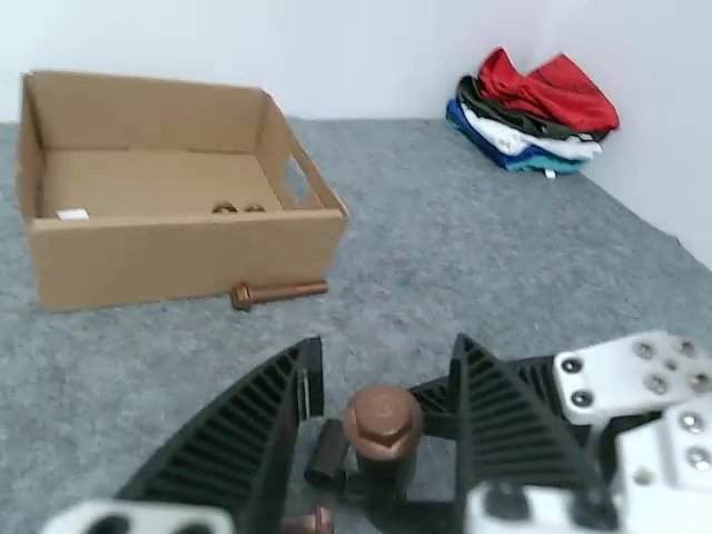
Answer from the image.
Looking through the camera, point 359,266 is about 42.0 centimetres away.
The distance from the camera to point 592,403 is 13.7 centimetres.
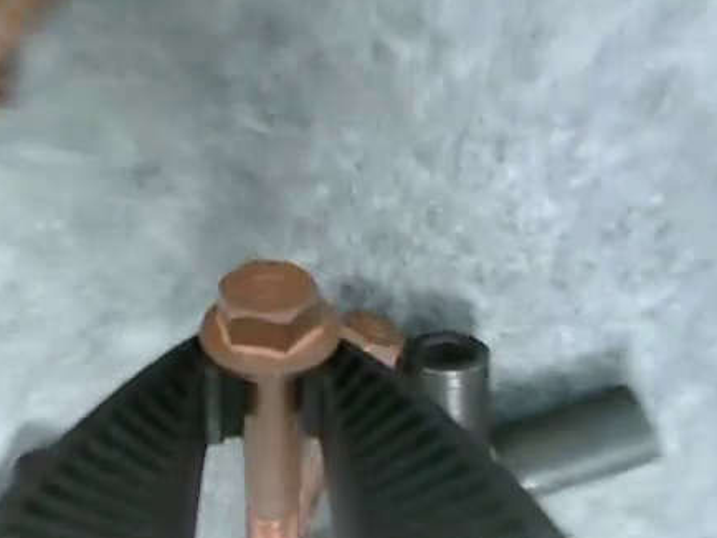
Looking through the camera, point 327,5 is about 14.0 centimetres away.
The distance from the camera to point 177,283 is 16.4 centimetres.
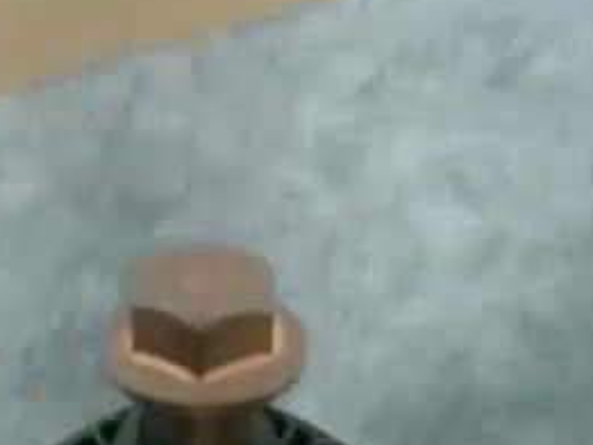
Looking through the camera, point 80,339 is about 30.1 centimetres away.
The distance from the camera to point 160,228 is 32.3 centimetres.
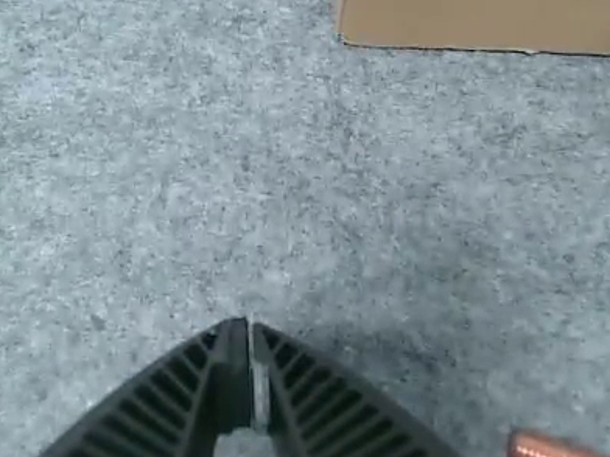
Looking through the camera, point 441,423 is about 18.1 centimetres away.
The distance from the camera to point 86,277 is 19.3 centimetres.
